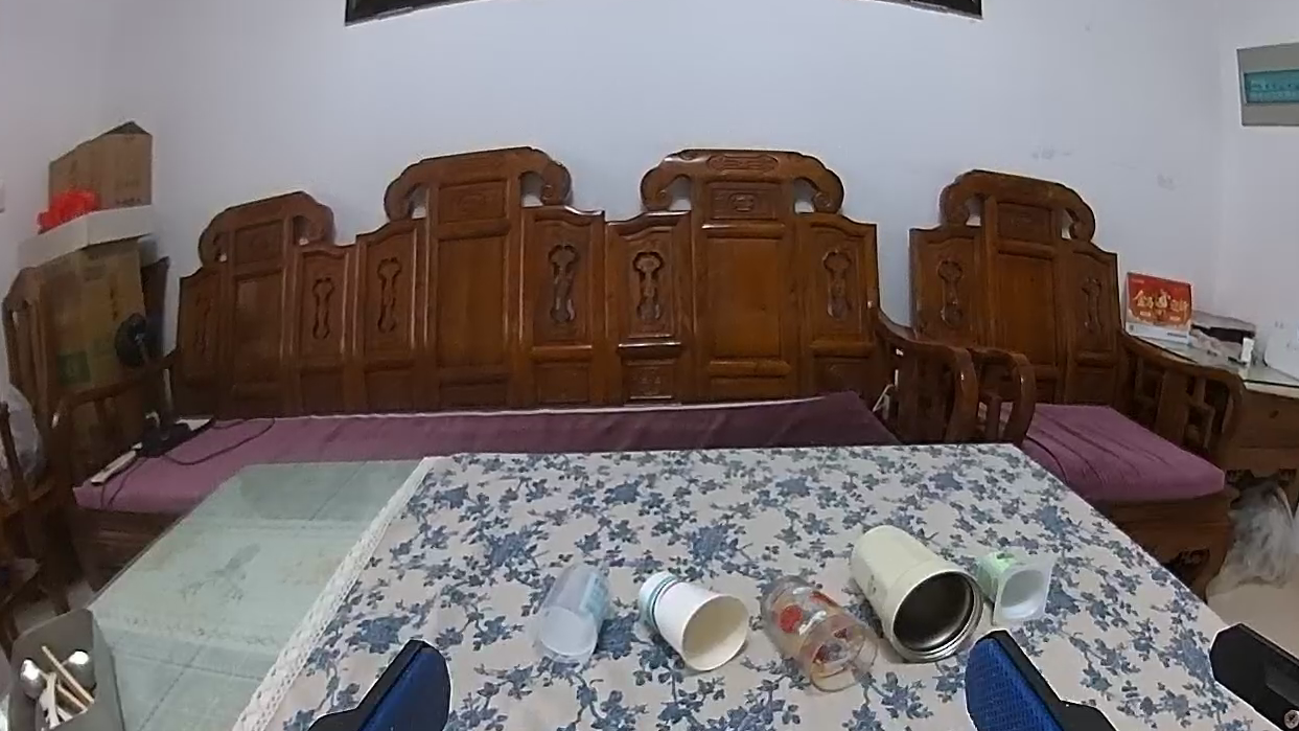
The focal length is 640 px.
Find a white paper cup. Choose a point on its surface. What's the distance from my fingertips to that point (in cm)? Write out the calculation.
Where the fingertips would meet: pixel (709, 628), depth ≈ 13.1 cm
White paper cup: pixel (708, 625), depth ≈ 52.9 cm
Ahead = object depth − fingertip depth = 52.9 − 13.1 = 39.8 cm
Right of the fingertips ≈ -0.2 cm
Down from the fingertips ≈ 10.3 cm
Total distance = √(ahead² + right² + down²) = √(39.8² + (-0.2)² + 10.3²) = 41.1 cm
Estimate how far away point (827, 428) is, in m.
1.44
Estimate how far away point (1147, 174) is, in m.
1.57
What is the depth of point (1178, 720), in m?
0.42
